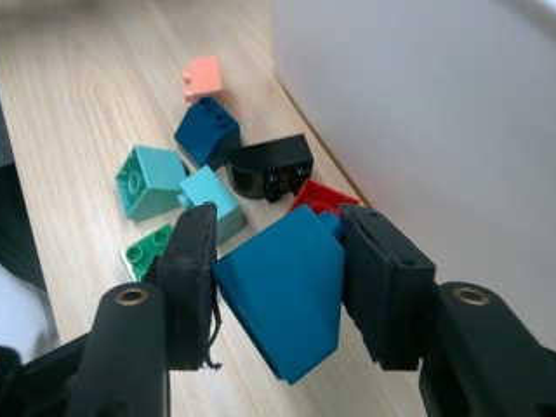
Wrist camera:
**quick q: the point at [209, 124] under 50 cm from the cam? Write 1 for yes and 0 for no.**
1

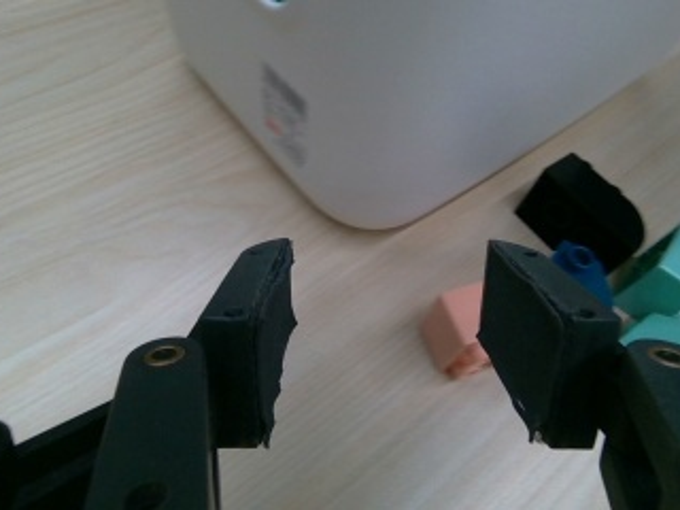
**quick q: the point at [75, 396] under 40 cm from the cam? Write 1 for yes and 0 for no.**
1

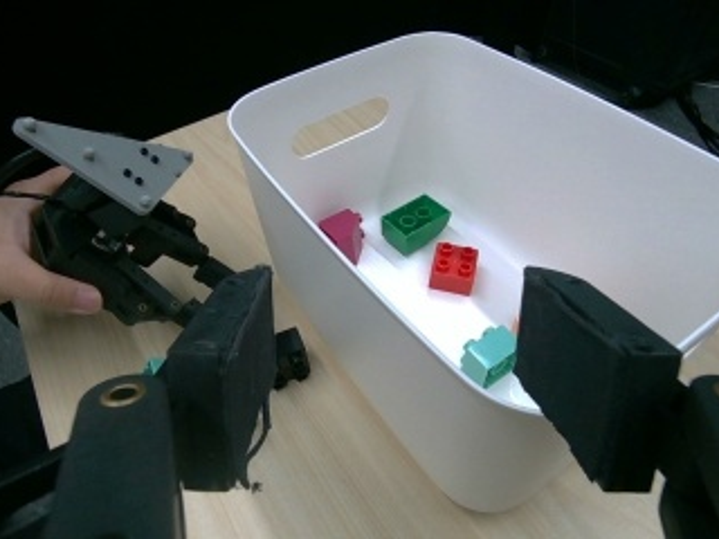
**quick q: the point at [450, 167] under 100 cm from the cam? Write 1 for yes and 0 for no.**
1

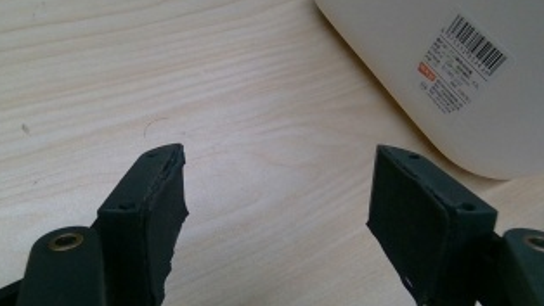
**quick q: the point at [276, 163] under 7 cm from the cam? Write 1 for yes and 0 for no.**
0

